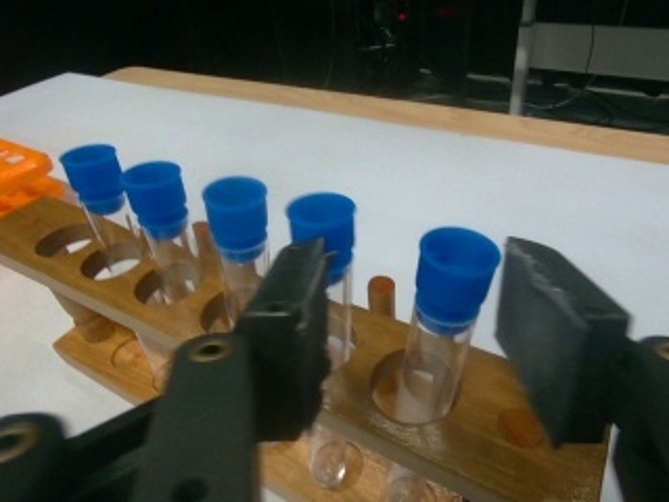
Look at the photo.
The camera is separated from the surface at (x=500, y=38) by 1986 millimetres.
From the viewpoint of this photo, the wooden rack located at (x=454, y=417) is 106 millimetres away.
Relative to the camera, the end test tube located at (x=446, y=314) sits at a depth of 92 millimetres.
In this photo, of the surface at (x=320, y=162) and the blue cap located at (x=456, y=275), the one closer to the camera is the blue cap located at (x=456, y=275).
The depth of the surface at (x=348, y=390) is 115 millimetres.
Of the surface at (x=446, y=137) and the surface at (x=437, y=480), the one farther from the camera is the surface at (x=446, y=137).
